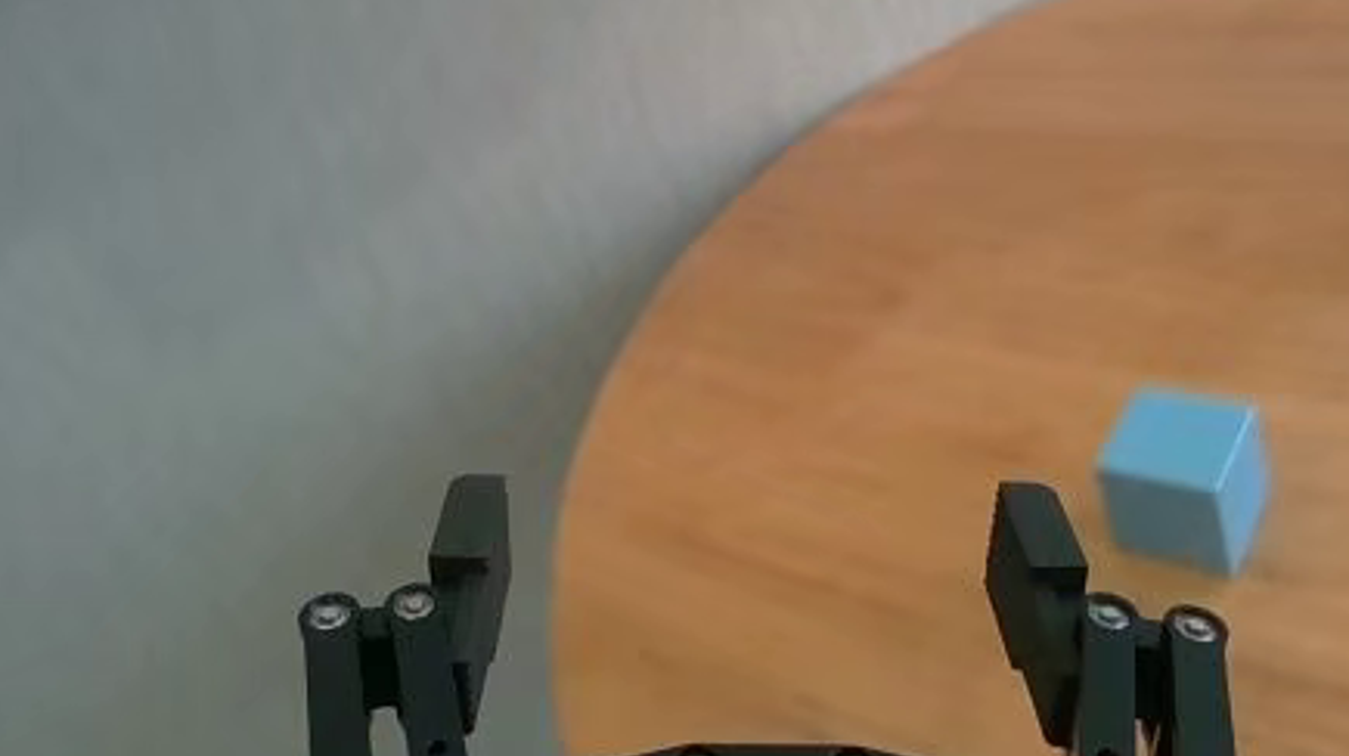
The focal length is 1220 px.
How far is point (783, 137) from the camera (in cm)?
57.6
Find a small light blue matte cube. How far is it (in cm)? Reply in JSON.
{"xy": [1179, 457], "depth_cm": 29.1}
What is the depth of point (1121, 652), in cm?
13.8
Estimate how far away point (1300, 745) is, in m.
0.26
